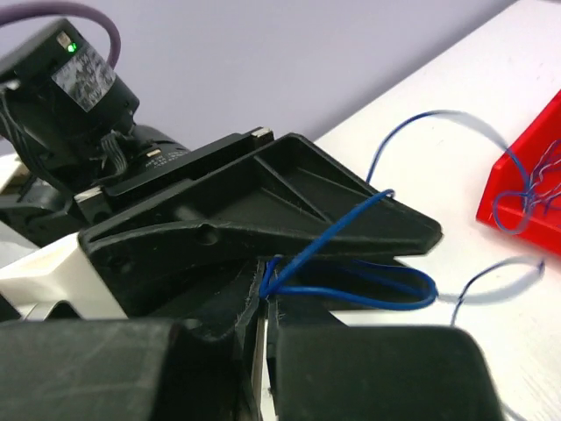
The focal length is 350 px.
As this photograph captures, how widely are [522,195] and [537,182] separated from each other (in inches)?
0.97

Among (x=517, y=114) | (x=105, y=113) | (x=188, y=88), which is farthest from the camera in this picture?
(x=188, y=88)

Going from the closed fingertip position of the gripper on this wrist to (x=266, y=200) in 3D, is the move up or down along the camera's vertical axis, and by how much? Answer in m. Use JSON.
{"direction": "up", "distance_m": 0.024}

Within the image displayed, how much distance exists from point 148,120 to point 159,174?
1.651 feet

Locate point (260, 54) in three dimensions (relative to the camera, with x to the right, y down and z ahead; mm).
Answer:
(-36, -261, 569)

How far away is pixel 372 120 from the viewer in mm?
616

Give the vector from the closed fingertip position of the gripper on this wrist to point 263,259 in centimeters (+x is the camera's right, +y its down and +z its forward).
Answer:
(-0.2, -0.3, -2.4)

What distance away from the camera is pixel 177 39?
52.0cm

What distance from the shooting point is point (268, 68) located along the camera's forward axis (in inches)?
23.13

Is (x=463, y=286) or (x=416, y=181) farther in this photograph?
(x=416, y=181)

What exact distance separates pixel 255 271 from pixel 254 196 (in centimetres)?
3.3

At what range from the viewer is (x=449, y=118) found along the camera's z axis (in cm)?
53.2

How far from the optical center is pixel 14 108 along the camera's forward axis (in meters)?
0.150

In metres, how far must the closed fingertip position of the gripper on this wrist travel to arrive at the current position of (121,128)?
0.111

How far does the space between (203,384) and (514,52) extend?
686 mm

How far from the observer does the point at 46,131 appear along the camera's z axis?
15.9 cm

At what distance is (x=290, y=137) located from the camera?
14.0cm

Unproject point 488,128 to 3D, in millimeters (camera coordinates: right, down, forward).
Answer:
(293, -120, 487)

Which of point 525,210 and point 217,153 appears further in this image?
point 525,210

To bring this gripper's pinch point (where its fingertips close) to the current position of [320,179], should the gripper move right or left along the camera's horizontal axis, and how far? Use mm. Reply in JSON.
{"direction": "right", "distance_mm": 20}

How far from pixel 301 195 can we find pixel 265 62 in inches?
20.27

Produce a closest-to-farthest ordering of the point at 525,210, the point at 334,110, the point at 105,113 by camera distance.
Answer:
the point at 105,113
the point at 525,210
the point at 334,110

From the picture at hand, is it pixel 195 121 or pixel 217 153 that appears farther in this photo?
pixel 195 121

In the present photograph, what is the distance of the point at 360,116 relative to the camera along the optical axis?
25.15 inches

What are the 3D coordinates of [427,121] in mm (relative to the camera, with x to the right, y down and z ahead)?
(232, -146, 551)

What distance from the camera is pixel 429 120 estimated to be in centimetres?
55.1

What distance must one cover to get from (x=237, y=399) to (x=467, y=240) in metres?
0.419
